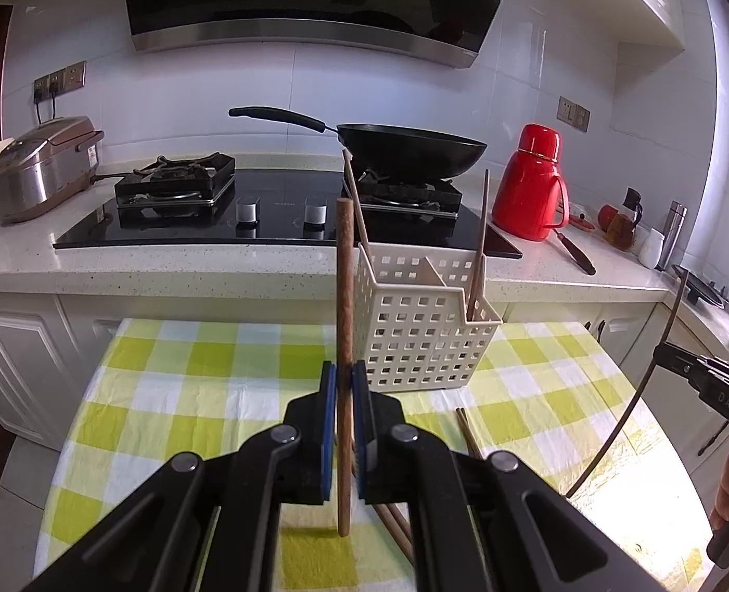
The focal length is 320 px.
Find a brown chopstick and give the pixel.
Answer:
[344, 314]

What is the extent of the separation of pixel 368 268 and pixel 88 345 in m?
0.498

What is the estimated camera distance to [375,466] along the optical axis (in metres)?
0.072

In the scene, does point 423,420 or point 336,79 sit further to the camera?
point 336,79

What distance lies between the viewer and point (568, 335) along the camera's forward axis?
0.506 m

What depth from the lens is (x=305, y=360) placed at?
38.0 centimetres

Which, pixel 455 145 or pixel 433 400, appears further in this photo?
pixel 455 145

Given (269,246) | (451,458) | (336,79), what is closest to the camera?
(451,458)

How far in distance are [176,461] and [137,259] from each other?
15.15 inches

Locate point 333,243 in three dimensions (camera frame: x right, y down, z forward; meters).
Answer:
(-0.042, -0.072, 0.434)

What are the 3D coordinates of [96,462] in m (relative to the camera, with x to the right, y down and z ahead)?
(-0.259, 0.167, 0.199)

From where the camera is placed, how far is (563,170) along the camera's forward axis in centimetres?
98.5

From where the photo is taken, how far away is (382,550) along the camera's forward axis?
20.4 centimetres

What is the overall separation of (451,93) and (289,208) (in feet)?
2.163

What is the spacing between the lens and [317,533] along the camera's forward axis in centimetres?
21.0

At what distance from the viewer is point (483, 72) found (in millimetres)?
761

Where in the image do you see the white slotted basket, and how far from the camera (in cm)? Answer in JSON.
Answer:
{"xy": [424, 335], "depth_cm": 30.8}

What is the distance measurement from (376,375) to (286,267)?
0.529 ft

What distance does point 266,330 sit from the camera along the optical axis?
1.358 feet
